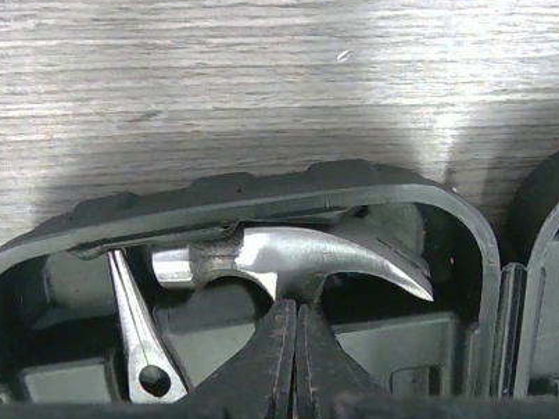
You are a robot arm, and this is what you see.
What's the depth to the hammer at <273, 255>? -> 140 mm
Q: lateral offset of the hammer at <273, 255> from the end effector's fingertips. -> 4 mm left
